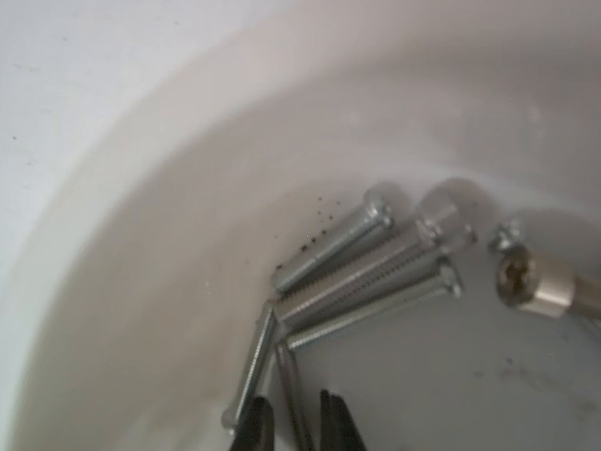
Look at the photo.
1. How much reach is still needed along the approach axis to get level with the slim silvery screws seen at (359, 273)? Answer in inches.
roughly 0.3 in
2. Check: the slim silvery screws seen at (359, 273) lies to the left of the end effector?
no
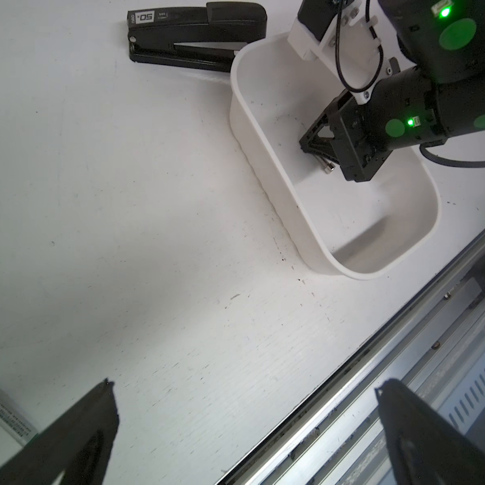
3. How much reach is still needed along the approach axis to get level with the storage box seen at (329, 260)? Answer in inches.
roughly 5.8 in
4. Check: the storage box seen at (329, 260) lies to the left of the end effector?
no
